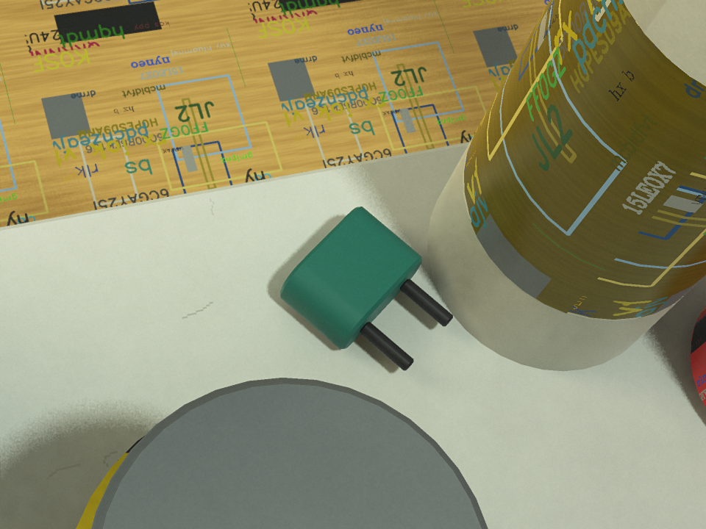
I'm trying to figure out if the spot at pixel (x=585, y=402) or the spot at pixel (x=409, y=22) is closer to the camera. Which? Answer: spot at pixel (x=585, y=402)
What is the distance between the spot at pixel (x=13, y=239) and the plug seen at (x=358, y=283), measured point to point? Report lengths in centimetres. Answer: 10.0
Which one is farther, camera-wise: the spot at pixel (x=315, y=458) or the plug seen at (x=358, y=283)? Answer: plug seen at (x=358, y=283)
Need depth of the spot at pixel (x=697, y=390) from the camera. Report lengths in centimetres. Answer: 42.2
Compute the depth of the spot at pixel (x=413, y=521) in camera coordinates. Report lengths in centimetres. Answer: 26.4
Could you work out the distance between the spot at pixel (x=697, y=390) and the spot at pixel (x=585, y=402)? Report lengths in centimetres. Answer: 3.4
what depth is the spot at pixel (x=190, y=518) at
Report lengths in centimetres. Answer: 25.6
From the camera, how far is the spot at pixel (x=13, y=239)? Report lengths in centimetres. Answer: 40.4
